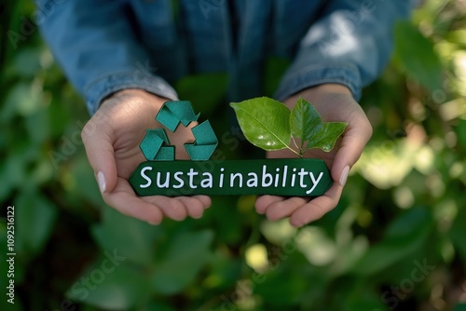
Prompt: Does a 5 cm opening suffice to grasp the green recycle arrow across its width?
Response: no

Prompt: What is the length of the shirt cuff near (125, 83) at its widest or tallest, whichever is longer?
Response: 11.4 cm

